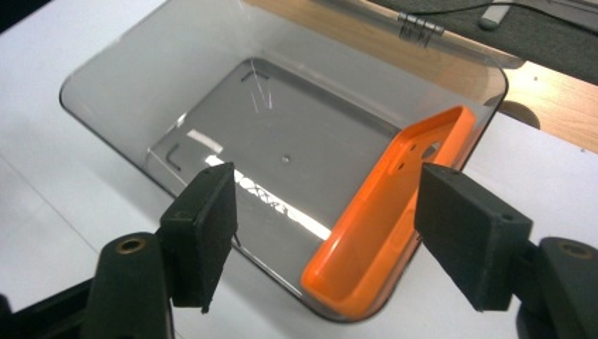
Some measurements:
The depth of the surface at column 203, row 140 is 284 mm.
Given the surface at column 285, row 129 and the surface at column 505, row 298, the farther one from the lens is the surface at column 285, row 129.
Looking at the surface at column 542, row 30 and the surface at column 351, row 62, what sits nearer the lens is the surface at column 351, row 62.
The camera is separated from the surface at column 397, row 185 by 232 mm.
Along the camera's viewing axis, the surface at column 499, row 47 is 1158 mm out.
